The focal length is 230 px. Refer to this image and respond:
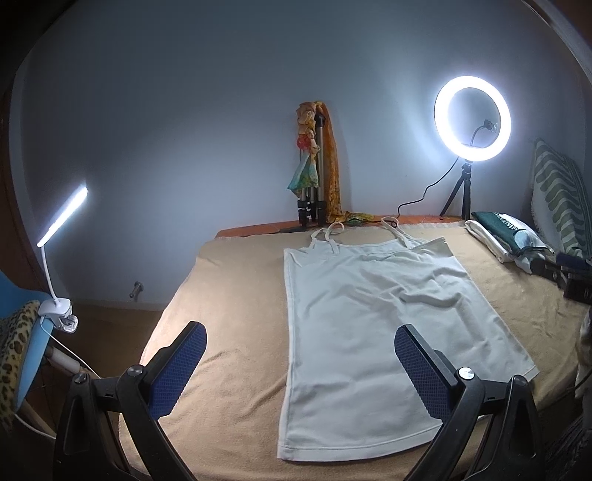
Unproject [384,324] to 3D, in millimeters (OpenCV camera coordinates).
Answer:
(124, 100, 304)

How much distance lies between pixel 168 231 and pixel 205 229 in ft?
0.468

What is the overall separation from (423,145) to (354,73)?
29.0 cm

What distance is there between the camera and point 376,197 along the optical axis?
0.640 meters

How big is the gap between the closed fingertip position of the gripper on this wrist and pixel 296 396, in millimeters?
155

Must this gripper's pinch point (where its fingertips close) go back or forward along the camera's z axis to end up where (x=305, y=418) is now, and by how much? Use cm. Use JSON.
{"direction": "forward", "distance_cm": 6.9}

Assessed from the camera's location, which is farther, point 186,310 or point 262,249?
point 262,249

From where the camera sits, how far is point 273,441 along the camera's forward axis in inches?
7.00

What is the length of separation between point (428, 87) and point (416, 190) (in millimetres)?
337

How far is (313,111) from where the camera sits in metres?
0.459

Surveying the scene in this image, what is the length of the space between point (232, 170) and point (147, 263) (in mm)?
500

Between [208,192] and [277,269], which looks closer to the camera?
[277,269]

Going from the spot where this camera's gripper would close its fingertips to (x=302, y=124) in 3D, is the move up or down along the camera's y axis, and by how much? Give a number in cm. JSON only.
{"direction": "up", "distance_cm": 34.3}

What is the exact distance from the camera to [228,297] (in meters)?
0.385

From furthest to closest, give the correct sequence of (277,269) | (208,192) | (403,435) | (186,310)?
(208,192)
(277,269)
(186,310)
(403,435)

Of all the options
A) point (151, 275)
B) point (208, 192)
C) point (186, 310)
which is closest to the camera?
point (186, 310)

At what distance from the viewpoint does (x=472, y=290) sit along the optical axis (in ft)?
1.078

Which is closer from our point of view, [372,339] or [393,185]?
[372,339]

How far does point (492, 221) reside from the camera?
1.501 ft

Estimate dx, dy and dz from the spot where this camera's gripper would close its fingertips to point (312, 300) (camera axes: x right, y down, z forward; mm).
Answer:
(21, 37, 229)

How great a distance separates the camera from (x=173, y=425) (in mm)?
180

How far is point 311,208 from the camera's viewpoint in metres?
0.616

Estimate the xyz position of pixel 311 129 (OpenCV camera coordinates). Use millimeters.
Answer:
(28, -293, 469)

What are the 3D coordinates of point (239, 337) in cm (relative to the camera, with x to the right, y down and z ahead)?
(-8.8, 11.9, 30.7)

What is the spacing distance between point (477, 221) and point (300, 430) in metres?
0.666

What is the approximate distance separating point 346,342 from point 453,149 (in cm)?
60.2

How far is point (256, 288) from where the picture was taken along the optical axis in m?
0.404
